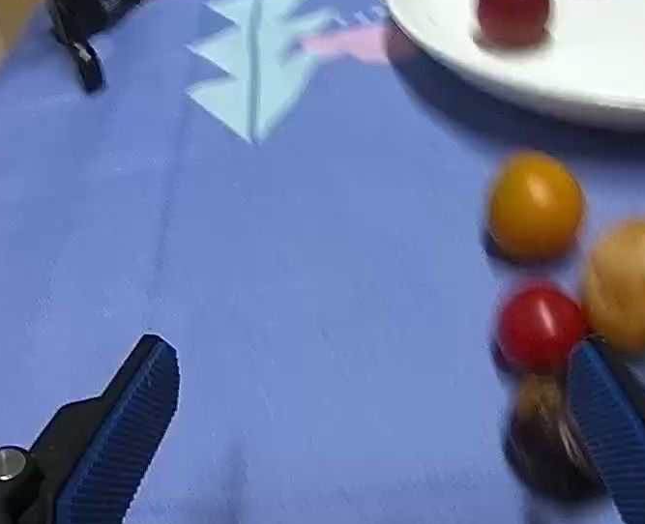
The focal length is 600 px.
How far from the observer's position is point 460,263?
21.8cm

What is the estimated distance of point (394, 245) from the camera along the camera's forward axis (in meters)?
0.23

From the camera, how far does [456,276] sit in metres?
0.22

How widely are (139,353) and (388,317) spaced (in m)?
0.12

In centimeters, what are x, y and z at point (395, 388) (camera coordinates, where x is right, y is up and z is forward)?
(2.4, -4.3, 19.6)

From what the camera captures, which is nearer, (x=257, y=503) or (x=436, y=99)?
(x=257, y=503)

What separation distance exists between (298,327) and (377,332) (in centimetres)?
3.0

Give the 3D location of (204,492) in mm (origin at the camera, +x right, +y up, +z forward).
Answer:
(-40, -78, 188)

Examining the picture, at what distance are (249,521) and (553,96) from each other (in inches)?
7.35

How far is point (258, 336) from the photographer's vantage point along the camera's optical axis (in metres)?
0.22

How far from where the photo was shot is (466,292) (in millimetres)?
210

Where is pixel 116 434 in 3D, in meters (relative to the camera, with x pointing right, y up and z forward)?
(-0.034, -0.029, 0.090)

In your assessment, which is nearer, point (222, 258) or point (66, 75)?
point (222, 258)

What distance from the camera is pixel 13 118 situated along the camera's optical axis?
1.256 feet

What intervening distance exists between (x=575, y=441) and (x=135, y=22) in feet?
1.37

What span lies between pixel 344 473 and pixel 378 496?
14mm

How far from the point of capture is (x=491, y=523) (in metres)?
0.16

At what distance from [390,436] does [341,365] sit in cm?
3.2

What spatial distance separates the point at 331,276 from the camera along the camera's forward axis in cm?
23.1

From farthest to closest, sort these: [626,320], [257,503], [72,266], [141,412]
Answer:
[72,266] > [257,503] > [626,320] > [141,412]

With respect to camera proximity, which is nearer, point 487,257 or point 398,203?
point 487,257

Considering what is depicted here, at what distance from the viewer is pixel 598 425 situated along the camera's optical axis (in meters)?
0.10

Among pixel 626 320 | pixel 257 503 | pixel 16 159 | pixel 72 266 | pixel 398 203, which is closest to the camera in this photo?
pixel 626 320
